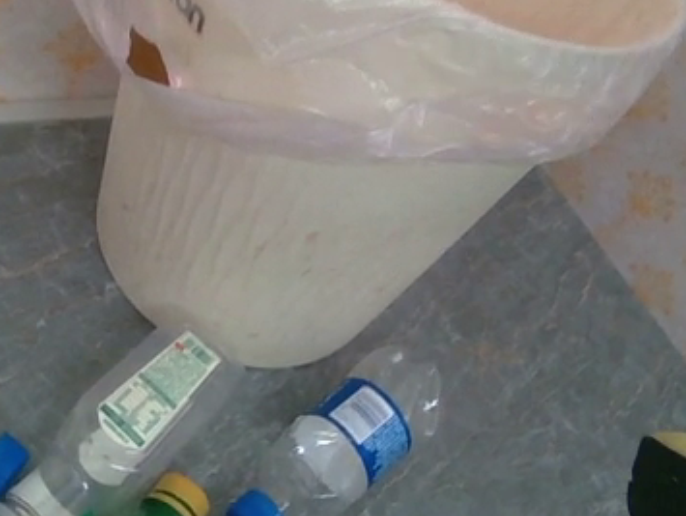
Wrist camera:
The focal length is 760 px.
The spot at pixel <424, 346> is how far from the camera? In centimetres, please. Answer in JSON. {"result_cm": 58.3}
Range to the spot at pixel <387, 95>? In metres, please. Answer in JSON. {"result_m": 0.289}
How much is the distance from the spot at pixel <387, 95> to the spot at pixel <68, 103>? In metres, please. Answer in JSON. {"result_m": 0.383}
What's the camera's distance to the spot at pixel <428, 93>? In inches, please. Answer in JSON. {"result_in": 11.5}
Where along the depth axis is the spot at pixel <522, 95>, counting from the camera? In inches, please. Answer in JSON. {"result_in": 11.7}
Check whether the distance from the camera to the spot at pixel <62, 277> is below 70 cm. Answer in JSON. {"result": true}
